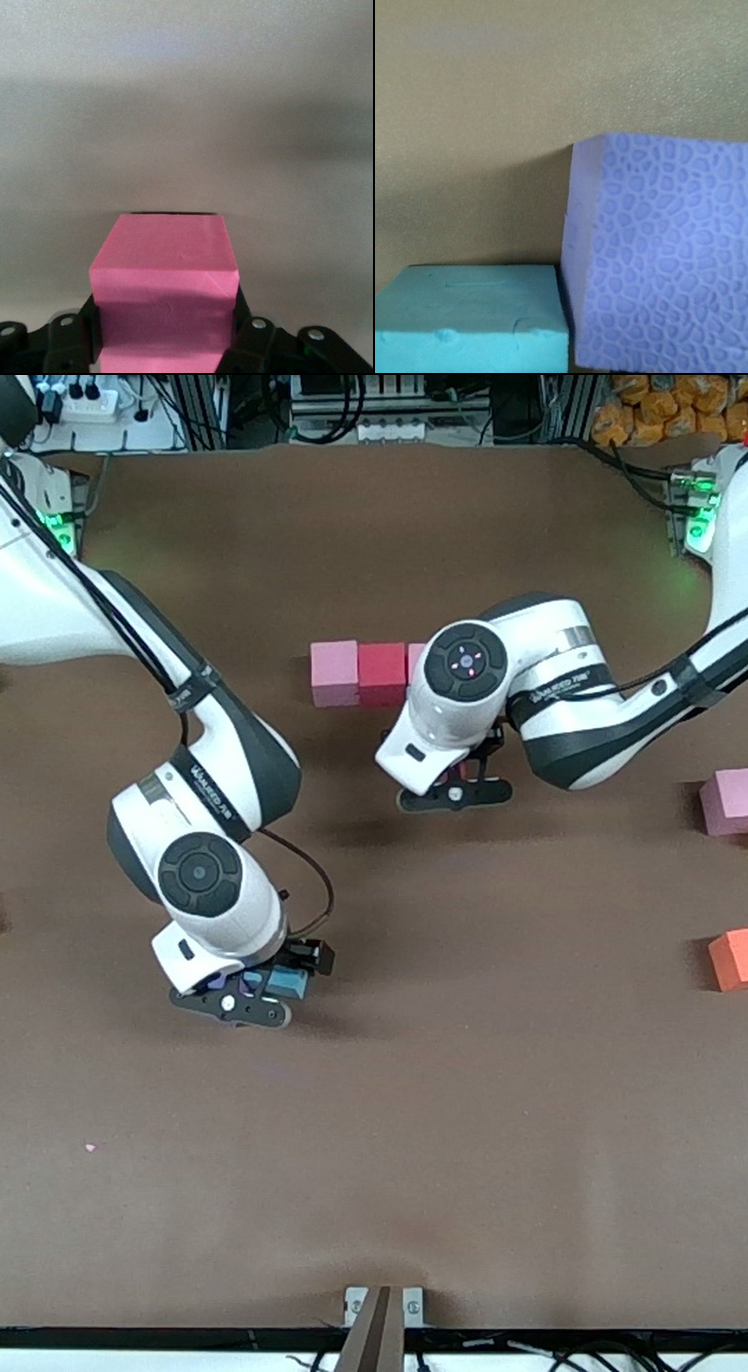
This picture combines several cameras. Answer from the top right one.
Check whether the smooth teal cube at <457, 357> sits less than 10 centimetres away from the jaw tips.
yes

